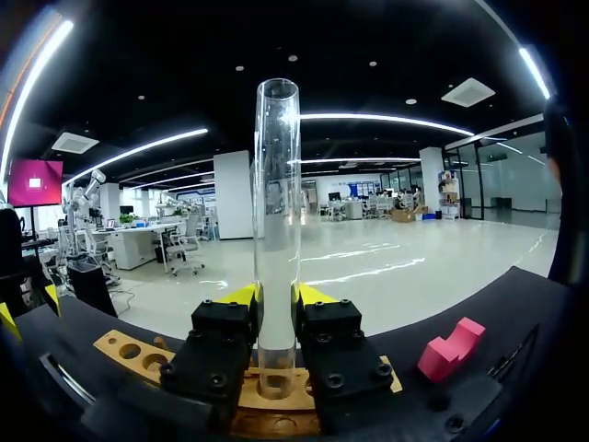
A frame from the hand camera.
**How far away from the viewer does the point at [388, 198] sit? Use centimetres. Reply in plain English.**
The camera sees the point at [388, 198] at a depth of 550.4 centimetres.

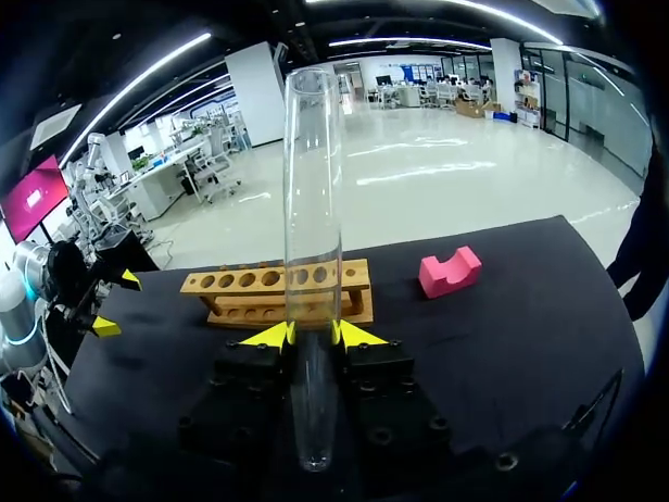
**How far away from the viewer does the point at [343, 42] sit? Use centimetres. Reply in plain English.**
The camera sees the point at [343, 42] at a depth of 433.5 centimetres.

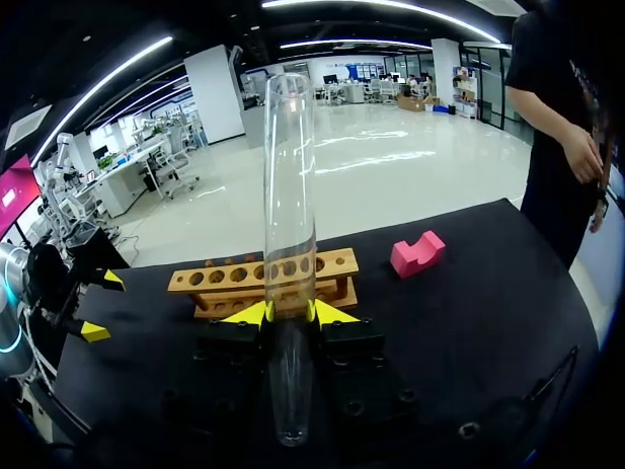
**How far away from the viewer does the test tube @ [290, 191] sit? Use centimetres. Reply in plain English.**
The camera sees the test tube @ [290, 191] at a depth of 8.4 centimetres.

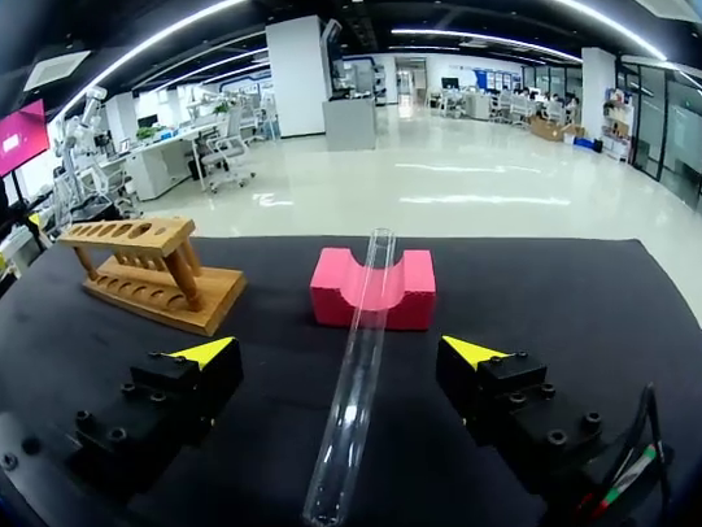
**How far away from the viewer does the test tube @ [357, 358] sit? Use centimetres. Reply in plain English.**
The camera sees the test tube @ [357, 358] at a depth of 16.3 centimetres.

